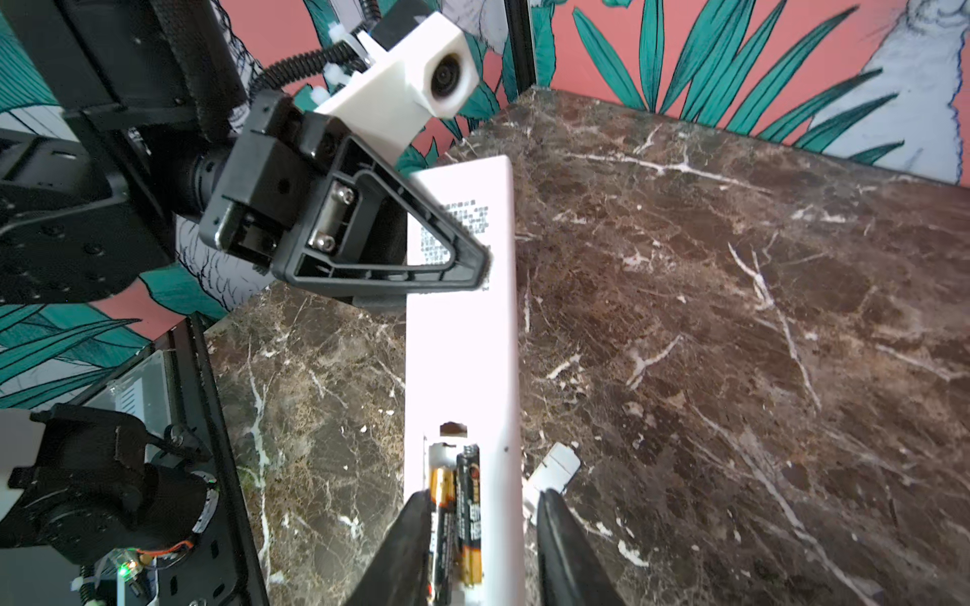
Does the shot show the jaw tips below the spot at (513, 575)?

no

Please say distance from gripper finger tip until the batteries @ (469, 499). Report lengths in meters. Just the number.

0.038

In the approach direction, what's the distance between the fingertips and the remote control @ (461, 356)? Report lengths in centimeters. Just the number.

5.5

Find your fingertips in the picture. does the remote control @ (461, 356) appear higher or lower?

higher

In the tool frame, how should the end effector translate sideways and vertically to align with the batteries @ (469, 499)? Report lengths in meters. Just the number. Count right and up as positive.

[-0.003, -0.029]

